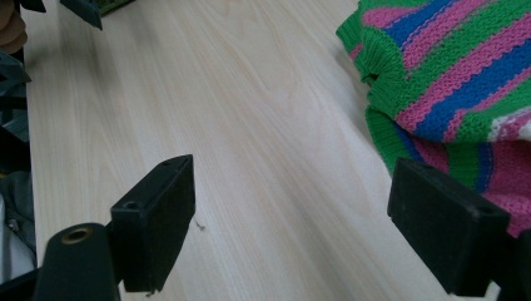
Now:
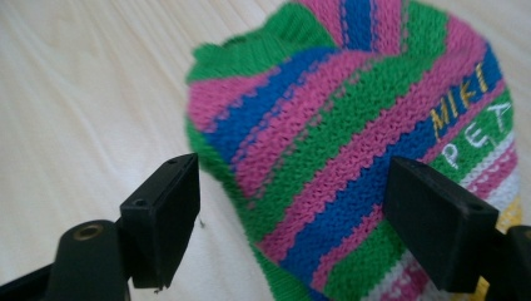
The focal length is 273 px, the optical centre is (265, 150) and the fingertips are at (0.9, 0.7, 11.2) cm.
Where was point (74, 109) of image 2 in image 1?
[238, 53]
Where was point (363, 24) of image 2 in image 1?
out of view
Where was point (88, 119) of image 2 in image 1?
[248, 59]
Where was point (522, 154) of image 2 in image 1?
out of view
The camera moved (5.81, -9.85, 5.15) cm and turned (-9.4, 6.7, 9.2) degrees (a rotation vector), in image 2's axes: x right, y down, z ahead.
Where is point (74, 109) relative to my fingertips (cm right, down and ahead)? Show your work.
Match in image 1: (238, 53)
Lens distortion: small
With the camera's turn undone = (238, 53) rotated by (9.4, -6.7, -9.2) degrees = (181, 5)
Parallax in x = 181 - 74 = 107 px
Pixels from centre = 181 - 265 = -84 px
Depth = (focal length · move right - pixels from centre · move ahead) / parallax = (273 · 5.81 - (-84) · 5.15) / 107 = (1586.13 - (-432.6)) / 107 = 2018.73 / 107 = 18.9 cm
Right of the camera = (x - centre x) · depth / focal length = (74 - 265) · 18.9 / 273 = -13.2 cm
Down from the camera = (y - centre y) · depth / focal length = (109 - 150) · 18.9 / 273 = -2.8 cm
Offset = (right, down, depth) - fingertips = (-13.2, -2.8, 18.9) - (0.9, 0.7, 11.2) = (-14.1, -3.5, 7.7) cm
Between the fingers? no
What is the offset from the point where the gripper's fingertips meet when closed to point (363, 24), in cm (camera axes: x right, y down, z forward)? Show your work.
Match in image 1: out of view, so can't triangulate
Depth by eye ≈ 13.3 cm
Right of the camera = (x - centre x) · depth / focal length = (363 - 265) · 13.3 / 273 = 4.8 cm
Down from the camera = (y - centre y) · depth / focal length = (24 - 150) · 13.3 / 273 = -6.1 cm
Offset = (right, down, depth) - fingertips = (4.8, -6.1, 13.3) - (0.9, 0.7, 11.2) = (3.9, -6.8, 2.1) cm
Between the fingers? no
